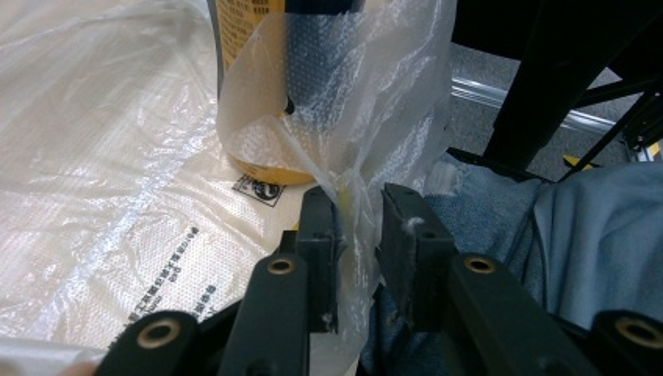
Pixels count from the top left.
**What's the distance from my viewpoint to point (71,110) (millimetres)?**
170 mm

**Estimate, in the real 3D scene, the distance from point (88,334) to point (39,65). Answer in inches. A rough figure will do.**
6 in

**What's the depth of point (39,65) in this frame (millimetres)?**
183 mm

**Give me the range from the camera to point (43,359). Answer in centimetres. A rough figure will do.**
12 cm

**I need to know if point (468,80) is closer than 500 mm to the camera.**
no

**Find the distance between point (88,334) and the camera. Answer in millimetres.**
122 mm

